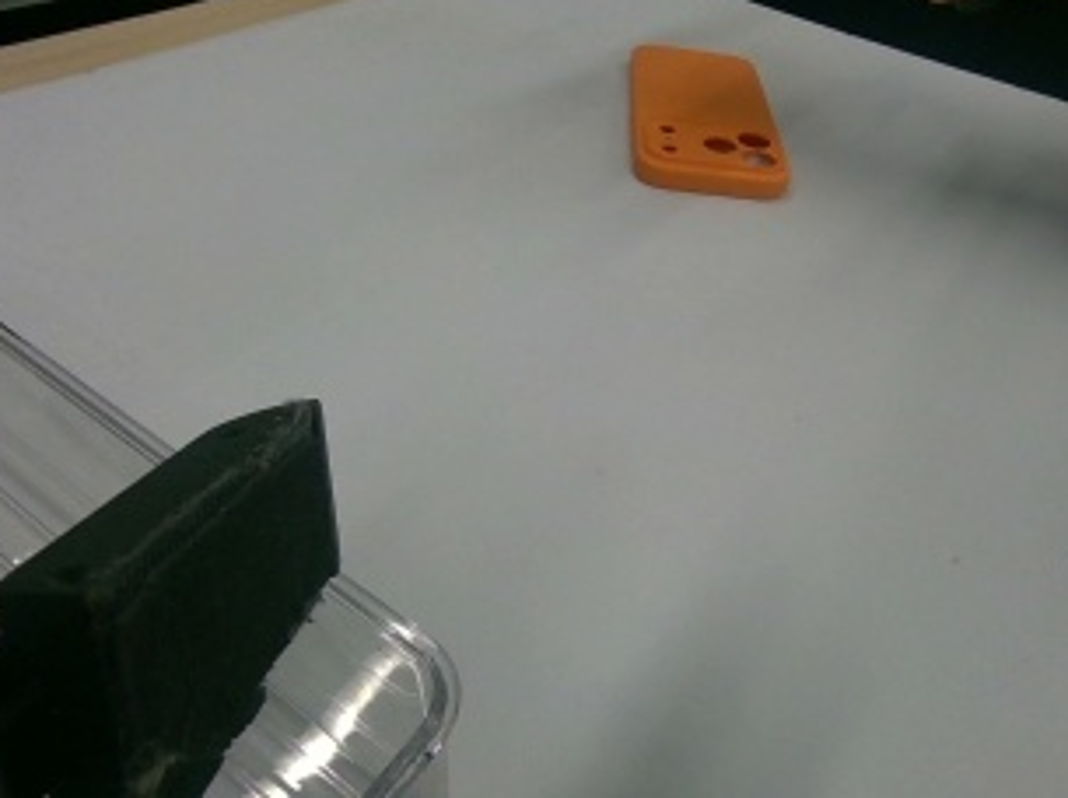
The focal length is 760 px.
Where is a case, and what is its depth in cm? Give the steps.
Location: (709, 120)
Edge pixels: (632, 122), (772, 122)
Apparent size = 772 - 632 = 140 px
Actual size ≈ 7.5 cm
Depth = focal length · actual size / apparent size = 760 · 7.5 / 140 = 40.7 cm
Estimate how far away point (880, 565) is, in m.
0.22
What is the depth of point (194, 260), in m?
0.27
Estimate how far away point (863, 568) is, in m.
0.22
